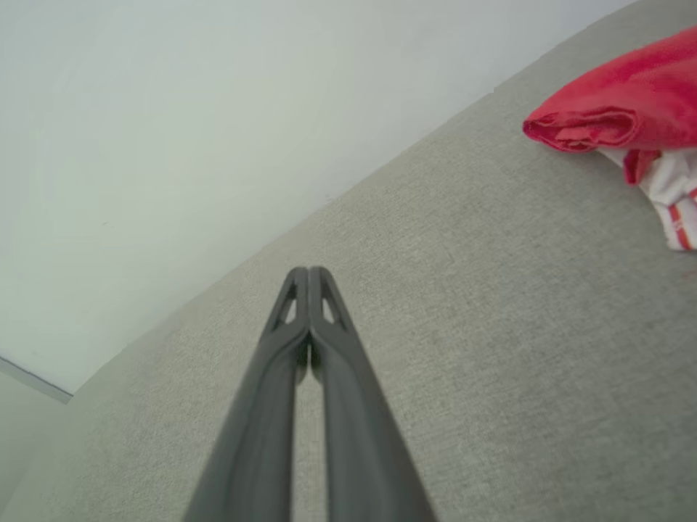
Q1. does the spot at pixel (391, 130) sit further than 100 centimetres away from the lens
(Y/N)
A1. N

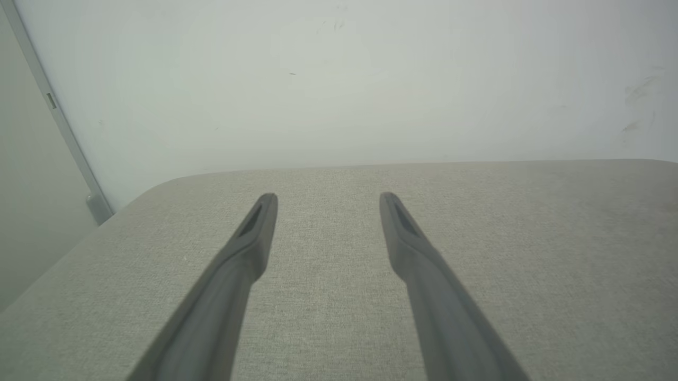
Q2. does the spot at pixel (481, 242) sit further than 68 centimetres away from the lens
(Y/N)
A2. N

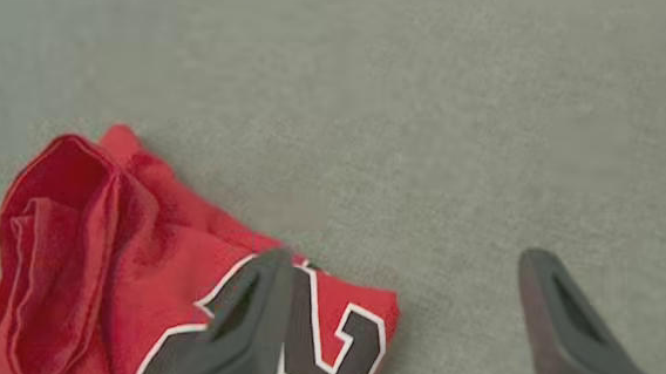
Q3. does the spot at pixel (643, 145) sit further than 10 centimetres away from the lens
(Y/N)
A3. Y

